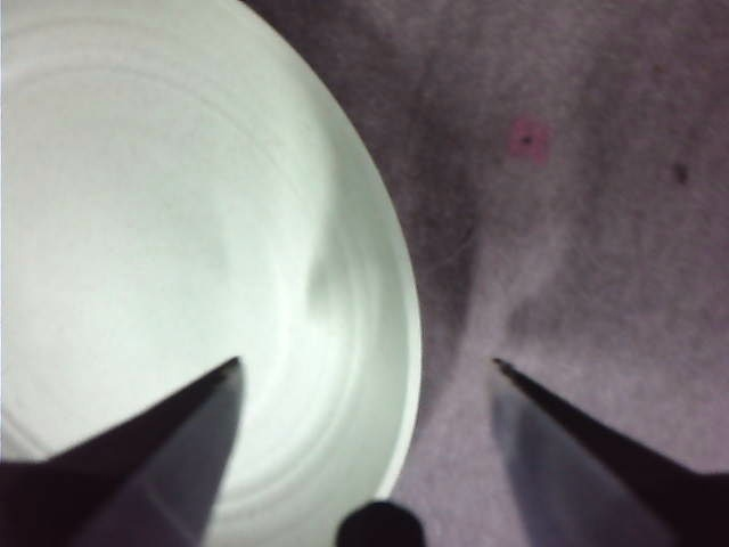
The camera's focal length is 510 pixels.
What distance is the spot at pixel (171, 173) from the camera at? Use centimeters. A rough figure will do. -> 16 cm.
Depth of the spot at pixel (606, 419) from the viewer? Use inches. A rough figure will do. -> 6 in.
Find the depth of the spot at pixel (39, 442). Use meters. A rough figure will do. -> 0.21 m.
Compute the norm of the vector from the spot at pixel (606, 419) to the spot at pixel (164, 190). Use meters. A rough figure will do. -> 0.15 m.
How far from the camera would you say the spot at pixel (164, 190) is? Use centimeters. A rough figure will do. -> 16 cm.
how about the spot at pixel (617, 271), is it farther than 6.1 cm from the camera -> Yes.
